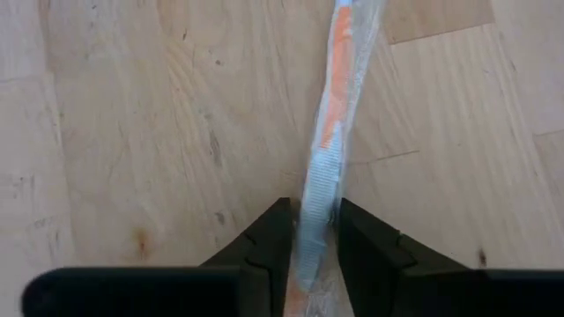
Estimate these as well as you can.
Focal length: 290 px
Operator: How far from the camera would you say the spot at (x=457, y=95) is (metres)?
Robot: 0.112 metres
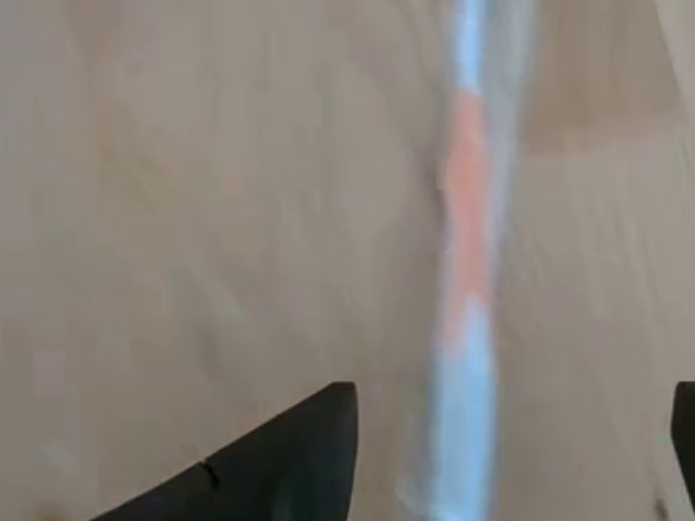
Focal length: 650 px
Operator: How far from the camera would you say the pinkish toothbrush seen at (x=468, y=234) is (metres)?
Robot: 0.152 metres
